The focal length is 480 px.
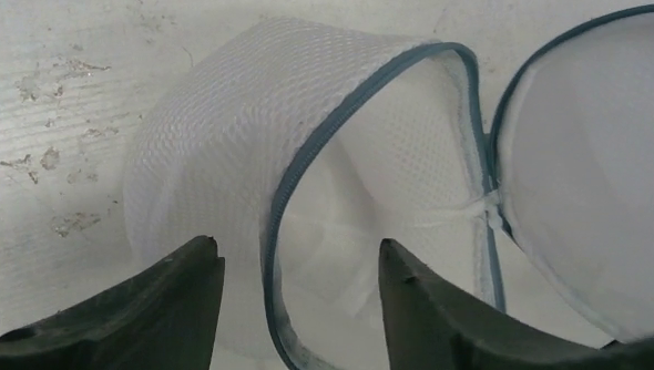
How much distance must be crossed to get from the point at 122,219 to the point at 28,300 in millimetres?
56

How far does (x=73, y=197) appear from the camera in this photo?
22.8cm

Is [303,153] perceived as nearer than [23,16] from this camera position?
Yes

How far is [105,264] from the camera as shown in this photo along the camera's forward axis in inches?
9.28

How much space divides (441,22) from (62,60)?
0.24 m

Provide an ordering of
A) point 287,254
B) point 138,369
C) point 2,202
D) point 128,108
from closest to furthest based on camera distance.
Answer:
point 138,369, point 2,202, point 128,108, point 287,254

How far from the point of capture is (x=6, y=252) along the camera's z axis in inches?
8.50

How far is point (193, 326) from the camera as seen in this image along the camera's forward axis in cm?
11.4

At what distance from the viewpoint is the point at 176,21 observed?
9.81 inches

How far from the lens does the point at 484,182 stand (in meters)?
0.23

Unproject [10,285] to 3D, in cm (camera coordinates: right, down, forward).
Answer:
(-14.8, 4.7, 21.7)

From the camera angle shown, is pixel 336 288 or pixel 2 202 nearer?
pixel 2 202

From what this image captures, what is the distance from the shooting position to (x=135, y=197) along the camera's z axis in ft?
0.79

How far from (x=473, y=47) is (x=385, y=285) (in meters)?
0.26

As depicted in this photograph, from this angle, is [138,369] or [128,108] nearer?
[138,369]

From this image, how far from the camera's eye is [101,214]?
235 millimetres

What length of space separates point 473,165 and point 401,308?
0.14 m

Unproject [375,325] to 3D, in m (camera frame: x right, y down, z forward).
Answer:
(0.031, 0.091, 0.312)

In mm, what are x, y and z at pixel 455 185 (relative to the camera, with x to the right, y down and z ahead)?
(62, 0, 235)

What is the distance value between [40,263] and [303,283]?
0.14 metres

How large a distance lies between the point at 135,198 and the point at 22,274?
0.202 ft

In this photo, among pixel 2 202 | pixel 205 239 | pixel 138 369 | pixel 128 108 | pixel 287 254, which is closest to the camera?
pixel 138 369

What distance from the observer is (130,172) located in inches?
9.39
